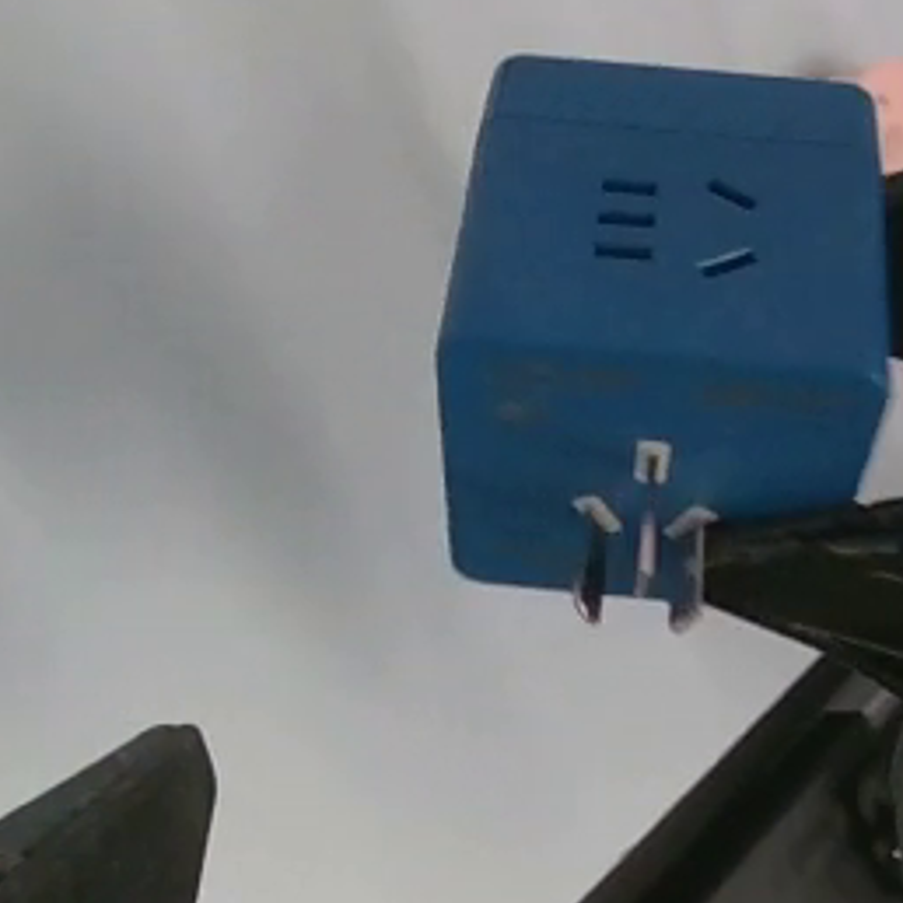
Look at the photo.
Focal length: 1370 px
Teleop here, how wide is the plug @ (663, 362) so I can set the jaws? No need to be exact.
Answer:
6 cm
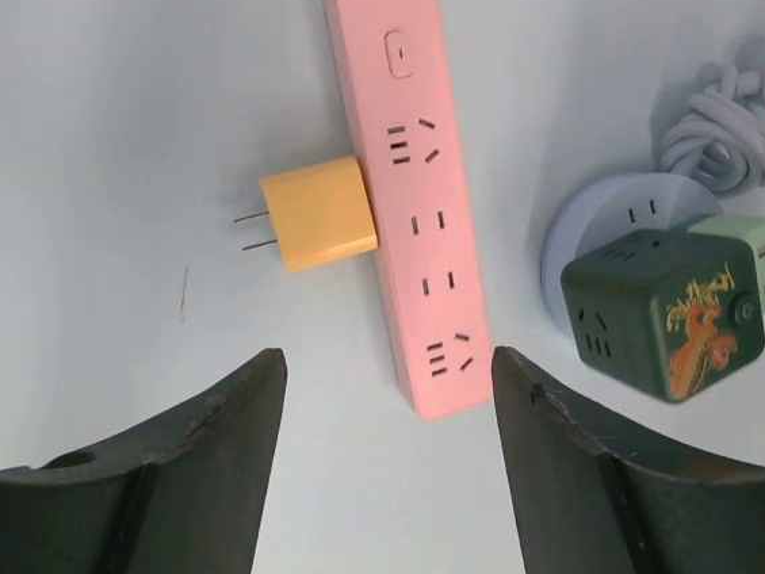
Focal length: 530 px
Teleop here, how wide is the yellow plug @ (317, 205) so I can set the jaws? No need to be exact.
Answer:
4 cm
